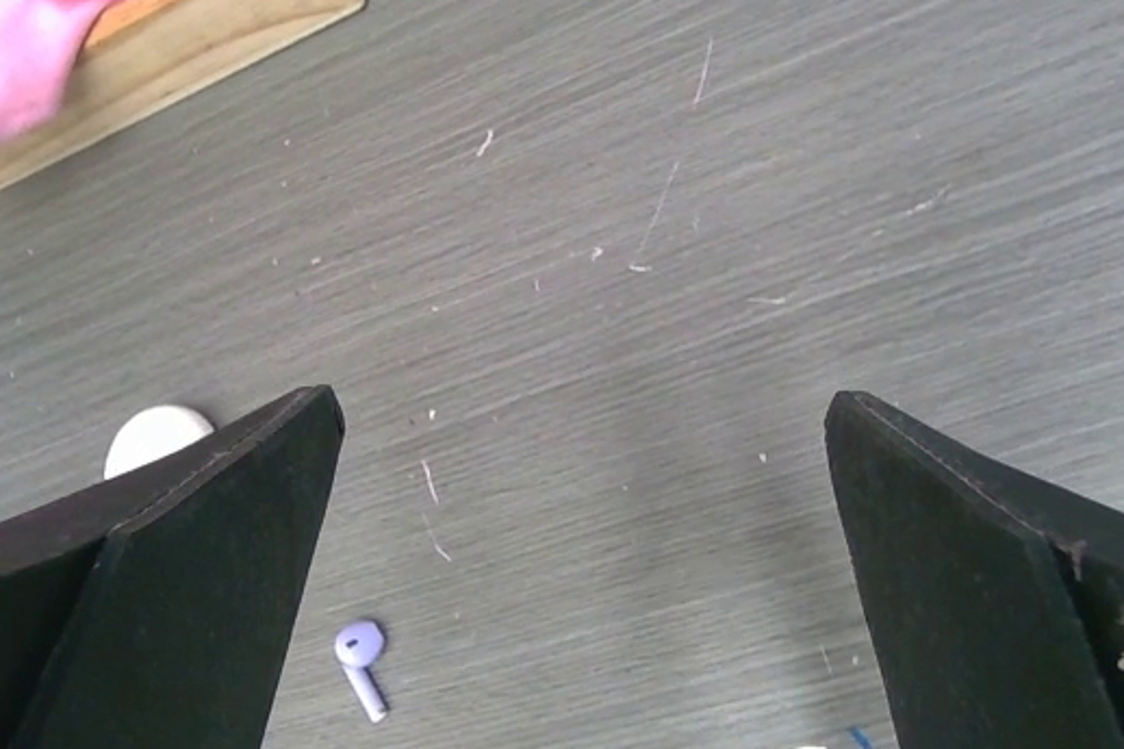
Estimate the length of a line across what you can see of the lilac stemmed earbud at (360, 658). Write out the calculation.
Physical size ≈ 2.8 cm
Edges: (360, 621), (360, 704)
Size in the image = 704 − 621 = 83 px
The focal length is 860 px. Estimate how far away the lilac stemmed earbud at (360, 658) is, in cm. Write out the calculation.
Depth = focal length × physical size / size in the image = 860 × 2.8 / 83 = 29.0 cm
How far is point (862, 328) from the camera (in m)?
0.280
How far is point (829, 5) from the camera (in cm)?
31.7
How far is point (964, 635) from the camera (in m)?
0.096
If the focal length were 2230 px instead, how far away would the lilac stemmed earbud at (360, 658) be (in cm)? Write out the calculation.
Depth = focal length × physical size / size in the image = 2230 × 2.8 / 83 = 75.2 cm
